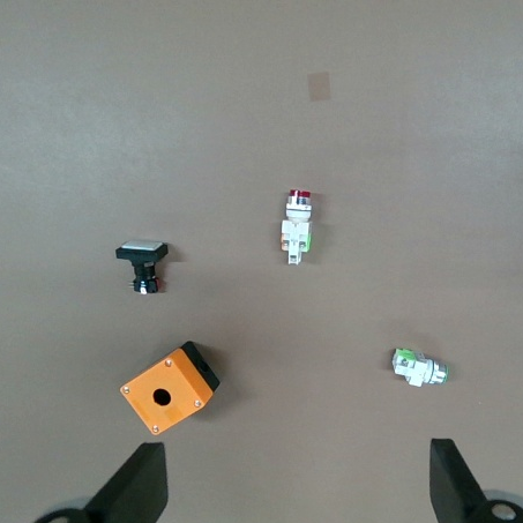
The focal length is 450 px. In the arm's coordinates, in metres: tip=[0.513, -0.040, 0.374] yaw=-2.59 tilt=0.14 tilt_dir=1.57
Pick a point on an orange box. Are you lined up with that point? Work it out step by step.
Orange box: pixel (178, 386)
Where the gripper would land: (344, 267)
Gap right in the image: about -0.190 m
Gap up in the image: about -0.125 m
Image right, in the arm's axes = (cos(yaw), sin(yaw)) = (cos(-2.59), sin(-2.59)) = (-0.852, -0.524)
Image up, in the arm's axes = (-sin(yaw), cos(yaw)) = (0.524, -0.852)
Move = gap right * image right + gap up * image up = -0.190 * (-0.852, -0.524) + (-0.125) * (0.524, -0.852) = (0.096, 0.206) m
Target = tip + move = (0.513, -0.040) + (0.096, 0.206) = (0.609, 0.166) m
Length of the move = sqrt(0.096^2 + 0.206^2) = 0.227 m
Lined up (within 0.02 m)? 0.227 >= 0.02, so no
